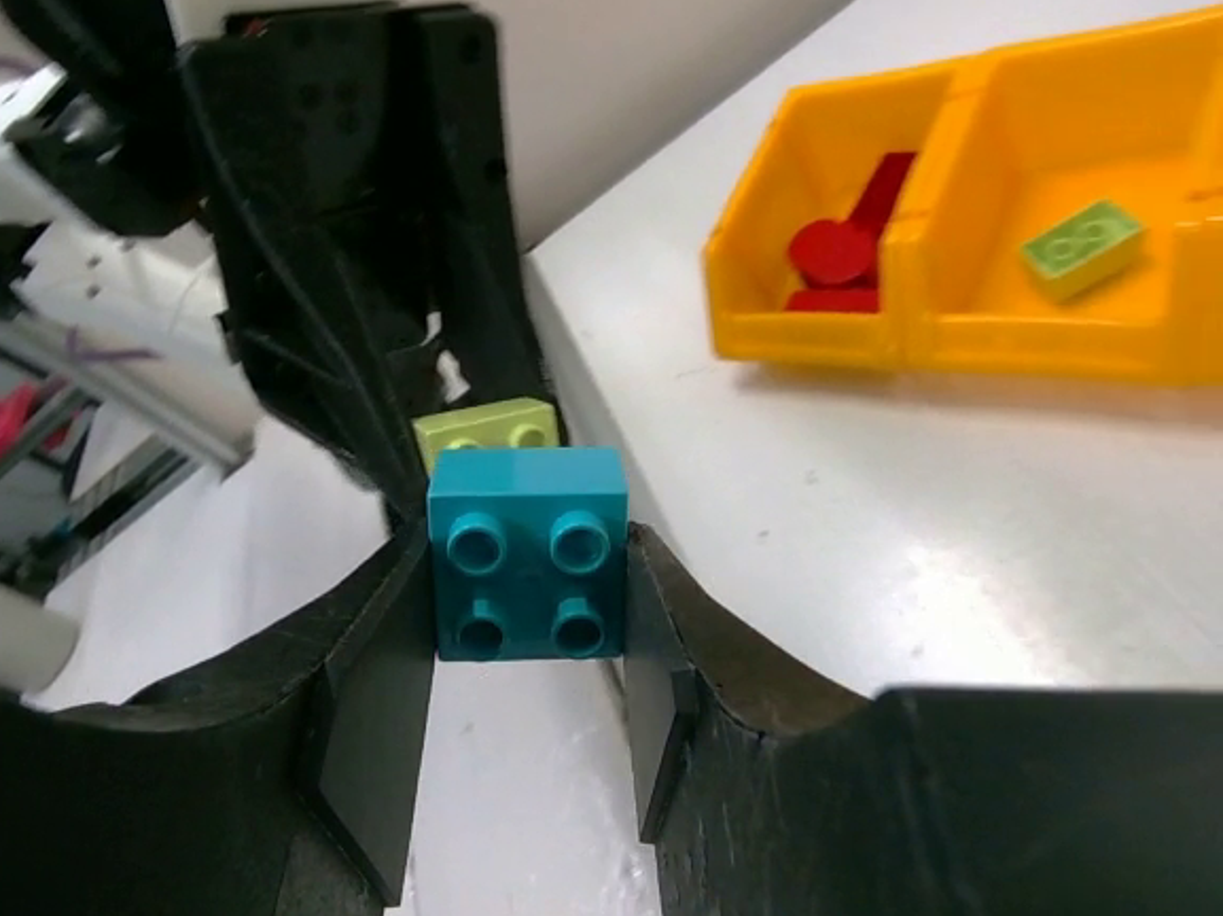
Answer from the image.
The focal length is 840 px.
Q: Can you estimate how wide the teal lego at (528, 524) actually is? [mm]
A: 30
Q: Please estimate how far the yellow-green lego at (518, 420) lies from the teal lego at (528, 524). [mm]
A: 76
